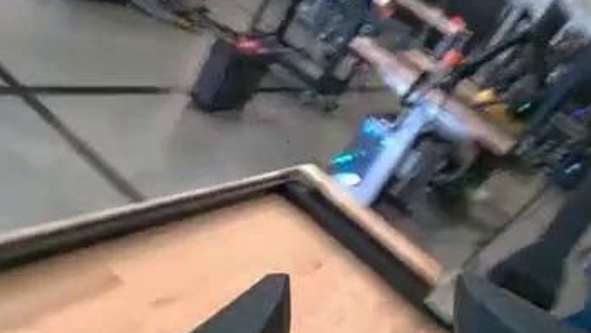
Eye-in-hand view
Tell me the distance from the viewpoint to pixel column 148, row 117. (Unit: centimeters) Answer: 267.1 centimeters
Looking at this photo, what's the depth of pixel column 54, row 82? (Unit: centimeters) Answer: 250.8 centimeters
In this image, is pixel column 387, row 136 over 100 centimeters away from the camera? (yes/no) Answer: Yes
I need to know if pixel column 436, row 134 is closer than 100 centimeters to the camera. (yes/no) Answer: No
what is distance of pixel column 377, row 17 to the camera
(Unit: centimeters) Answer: 372.1 centimeters
